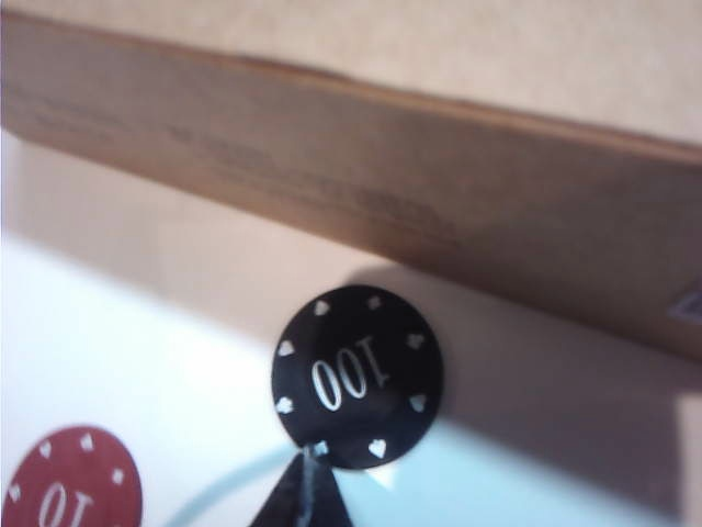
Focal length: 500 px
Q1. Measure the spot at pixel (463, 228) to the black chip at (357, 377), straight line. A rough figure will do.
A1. Approximately 5 centimetres.

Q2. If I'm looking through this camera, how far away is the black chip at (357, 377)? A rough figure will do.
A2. 11 centimetres, roughly.

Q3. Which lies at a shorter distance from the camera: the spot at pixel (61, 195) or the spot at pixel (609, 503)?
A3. Going with the spot at pixel (609, 503).

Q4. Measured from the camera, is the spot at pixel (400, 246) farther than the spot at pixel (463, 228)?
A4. yes

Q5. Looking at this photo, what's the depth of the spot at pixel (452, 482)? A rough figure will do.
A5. Its depth is about 10 centimetres.

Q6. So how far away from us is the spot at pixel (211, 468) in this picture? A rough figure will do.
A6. About 11 centimetres.

